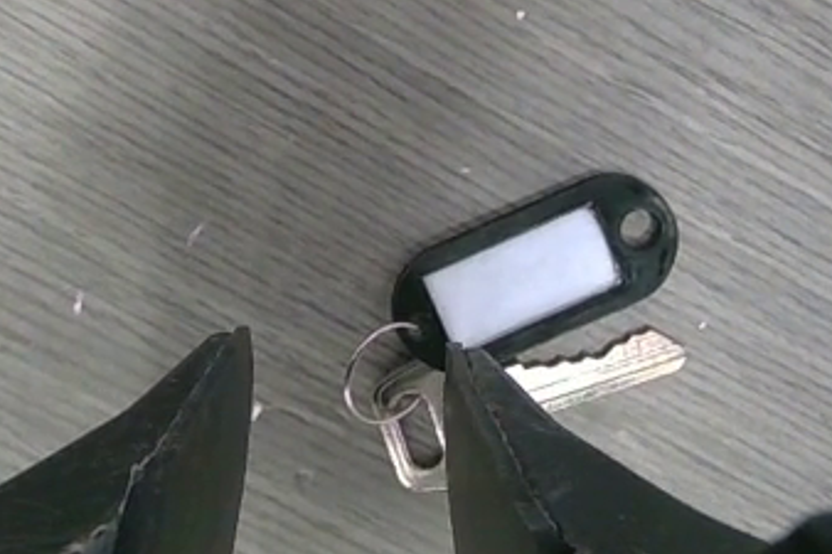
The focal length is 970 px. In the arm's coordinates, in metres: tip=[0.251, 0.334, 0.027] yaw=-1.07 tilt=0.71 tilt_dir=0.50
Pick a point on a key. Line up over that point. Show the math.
Key: pixel (562, 382)
Spot straight below the gripper: (343, 347)
Gap right in the picture ≈ 0.036 m
Gap up in the picture ≈ -0.006 m
Picture right, in the arm's axes = (cos(yaw), sin(yaw)) = (cos(-1.07), sin(-1.07)) = (0.480, -0.877)
Picture up, in the arm's axes = (-sin(yaw), cos(yaw)) = (0.877, 0.480)
Move = gap right · picture right + gap up · picture up = 0.036 · (0.480, -0.877) + (-0.006) · (0.877, 0.480) = (0.012, -0.034) m
Goal = tip + move = (0.251, 0.334) + (0.012, -0.034) = (0.263, 0.300) m
Distance to move = √(0.012² + (-0.034)²) = 0.036 m
Lined up to begin with (within 0.02 m)? 0.036 ≥ 0.02, so no
